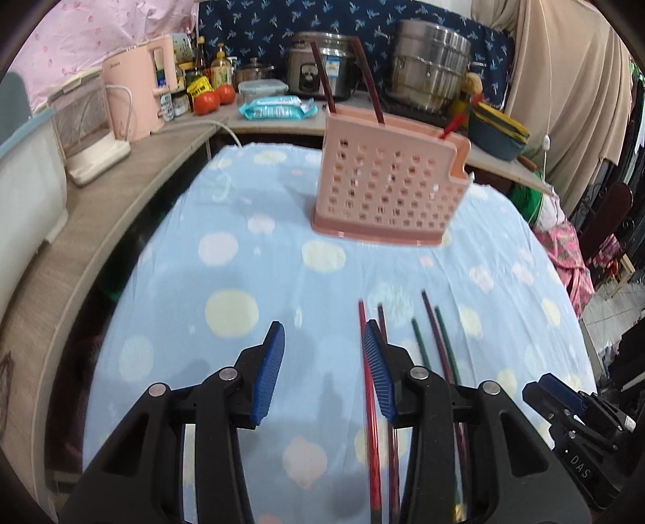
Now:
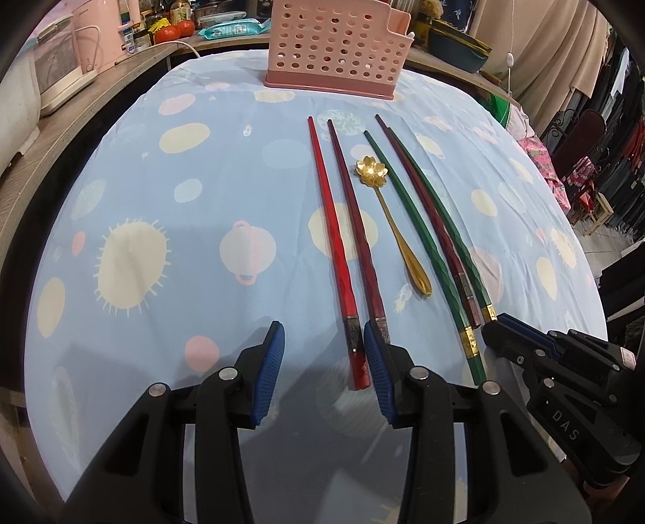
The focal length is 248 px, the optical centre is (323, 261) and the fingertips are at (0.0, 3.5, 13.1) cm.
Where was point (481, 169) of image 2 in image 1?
[512, 337]
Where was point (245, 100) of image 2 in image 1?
[293, 264]
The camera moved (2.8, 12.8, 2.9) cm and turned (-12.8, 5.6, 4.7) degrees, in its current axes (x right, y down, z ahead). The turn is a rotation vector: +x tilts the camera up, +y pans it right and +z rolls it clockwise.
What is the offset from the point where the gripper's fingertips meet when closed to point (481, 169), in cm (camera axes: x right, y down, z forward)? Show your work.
Match in image 1: (512, 337)
Lens distortion: too large to triangulate
Depth ≈ 23.5 cm
Right of the camera ≈ 18.6 cm
Down from the camera ≈ -10.8 cm
From the fingertips = (right, down, depth) - fingertips = (18.6, -10.8, 23.5) - (0.0, 3.5, 13.1) = (18.6, -14.3, 10.4) cm
Between the fingers? no
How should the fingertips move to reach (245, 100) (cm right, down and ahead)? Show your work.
Match in image 1: (293, 264)
Lens distortion: too large to triangulate
Depth ≈ 22.8 cm
Right of the camera ≈ -8.8 cm
Down from the camera ≈ -18.2 cm
From the fingertips = (right, down, depth) - fingertips = (-8.8, -18.2, 22.8) - (0.0, 3.5, 13.1) = (-8.8, -21.7, 9.7) cm
Between the fingers? no
